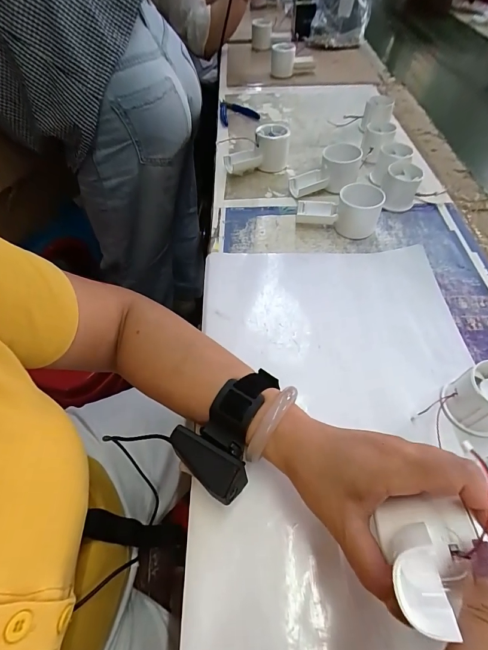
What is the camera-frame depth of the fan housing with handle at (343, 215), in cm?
47.7
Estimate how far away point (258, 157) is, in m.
0.538
